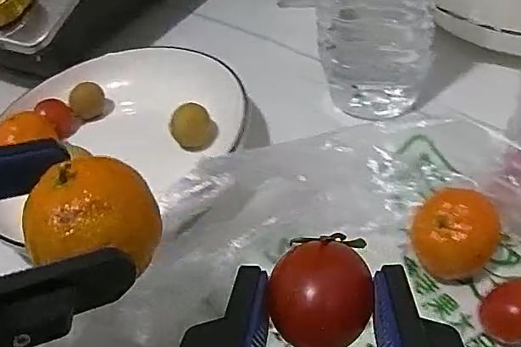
[request] From where the camera sits, is the tomato located at (318, 298) farther or closer than the plate located at (145, 84)?
1) closer 2) farther
[reply] 1)
[request] With the tomato located at (318, 298) as reference, select right or left: where is the plate located at (145, 84) in the image?
1) left 2) right
[reply] 1)
[request] Is the tomato located at (318, 298) too wide for fingers limited to a 0.6 in opening?
1) Yes 2) No
[reply] 1)
[request] Does the tomato located at (318, 298) need to move down or up in the image so that it reaches the plate located at (145, 84)?
1) down 2) up
[reply] 2)
